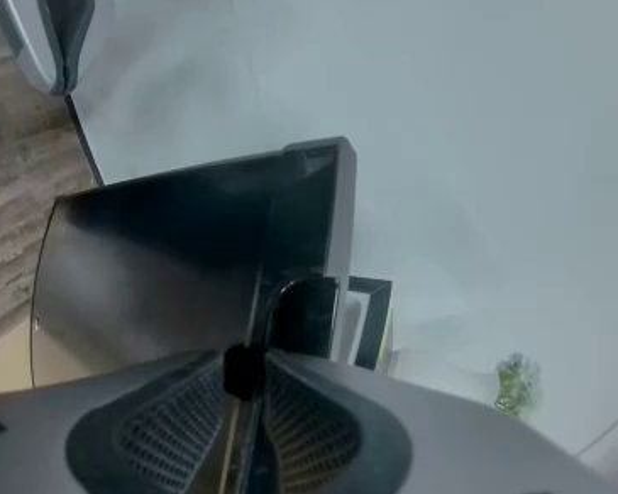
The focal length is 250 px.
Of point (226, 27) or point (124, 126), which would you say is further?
point (124, 126)

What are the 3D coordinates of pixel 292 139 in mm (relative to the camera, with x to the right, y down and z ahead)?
(-29, -226, 514)

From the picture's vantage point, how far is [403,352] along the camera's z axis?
0.487m

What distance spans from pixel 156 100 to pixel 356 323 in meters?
0.735

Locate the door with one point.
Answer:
(171, 269)

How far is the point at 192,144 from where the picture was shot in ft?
1.984

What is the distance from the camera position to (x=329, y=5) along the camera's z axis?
349mm

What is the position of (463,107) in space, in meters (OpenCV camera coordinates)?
(0.268, -0.222, 0.382)

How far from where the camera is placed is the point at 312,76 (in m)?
0.432

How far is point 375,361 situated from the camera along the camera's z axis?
0.262 meters

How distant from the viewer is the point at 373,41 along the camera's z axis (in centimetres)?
36.7

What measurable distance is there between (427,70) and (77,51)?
474 millimetres

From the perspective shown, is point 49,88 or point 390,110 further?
point 390,110

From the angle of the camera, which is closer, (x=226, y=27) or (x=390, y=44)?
(x=390, y=44)

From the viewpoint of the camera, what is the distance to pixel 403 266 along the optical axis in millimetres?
582

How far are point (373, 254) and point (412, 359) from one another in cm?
23.4

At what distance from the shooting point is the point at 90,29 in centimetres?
10.0

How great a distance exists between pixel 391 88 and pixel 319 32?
165 mm
